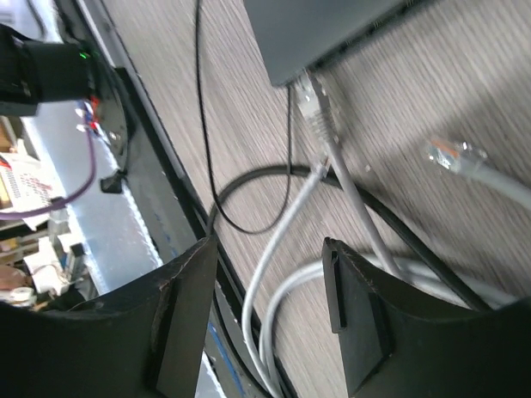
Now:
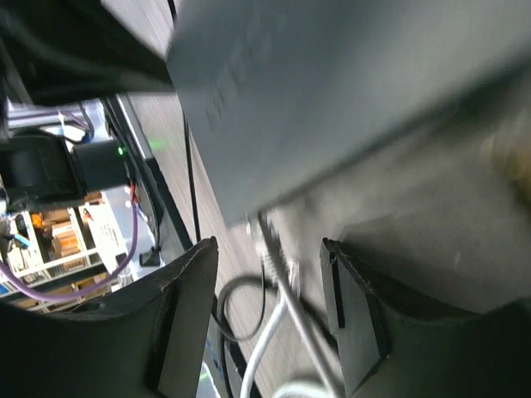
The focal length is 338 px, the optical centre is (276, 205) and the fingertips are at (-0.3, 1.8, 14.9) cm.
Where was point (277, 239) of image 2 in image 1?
[327, 99]
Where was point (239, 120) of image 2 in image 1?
out of view
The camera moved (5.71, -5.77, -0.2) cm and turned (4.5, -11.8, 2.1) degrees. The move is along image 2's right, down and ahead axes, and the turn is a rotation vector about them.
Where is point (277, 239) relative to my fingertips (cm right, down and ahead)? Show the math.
Same point in image 1: (327, 99)
Lens distortion: small
Without the rotation = (327, 99) rotated by (-4.5, 11.8, -2.1) degrees = (396, 120)
Parallax in x = 396 - 277 = 119 px
Pixels from centre = 396 - 276 = 120 px
Depth = (focal length * move right - pixels from centre * move ahead) / parallax = (338 * 5.71 - 120 * (-0.2)) / 119 = (1929.98 - (-24)) / 119 = 1953.98 / 119 = 16.4 cm
Right of the camera = (x - centre x) * depth / focal length = (277 - 276) * 16.4 / 338 = 0.0 cm
Down from the camera = (y - centre y) * depth / focal length = (239 - 205) * 16.4 / 338 = 1.6 cm
From the fingertips = (right, down, depth) - fingertips = (0.0, 1.6, 16.4) - (-0.3, 1.8, 14.9) = (0.3, -0.2, 1.5) cm
Between the fingers? maybe
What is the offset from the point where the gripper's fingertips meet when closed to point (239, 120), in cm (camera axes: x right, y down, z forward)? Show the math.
Same point in image 1: out of view, so can't triangulate
Estimated depth ≈ 13.4 cm
Right of the camera = (x - centre x) * depth / focal length = (239 - 276) * 13.4 / 338 = -1.5 cm
Down from the camera = (y - centre y) * depth / focal length = (120 - 205) * 13.4 / 338 = -3.4 cm
From the fingertips = (right, down, depth) - fingertips = (-1.5, -3.4, 13.4) - (-0.3, 1.8, 14.9) = (-1.2, -5.2, -1.5) cm
Between the fingers? no
